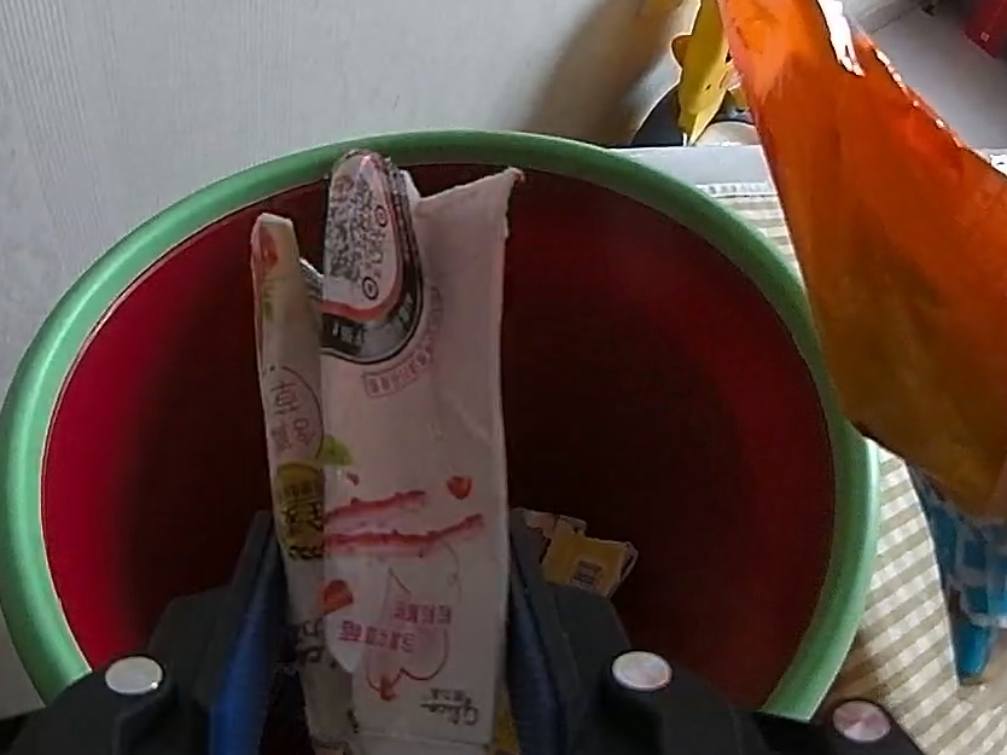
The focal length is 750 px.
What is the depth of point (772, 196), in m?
0.313
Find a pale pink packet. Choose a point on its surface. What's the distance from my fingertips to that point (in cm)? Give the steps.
Where the fingertips would meet: pixel (392, 540), depth ≈ 13.1 cm
Pale pink packet: pixel (413, 272), depth ≈ 11.5 cm
Forward = object depth - fingertip depth = 11.5 - 13.1 = -1.6 cm
Right of the fingertips ≈ 0.3 cm
Down from the fingertips ≈ -4.6 cm
Distance = √(forward² + right² + down²) = √((-1.6)² + 0.3² + (-4.6)²) = 4.9 cm
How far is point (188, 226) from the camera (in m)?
0.243
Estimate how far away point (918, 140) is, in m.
0.084
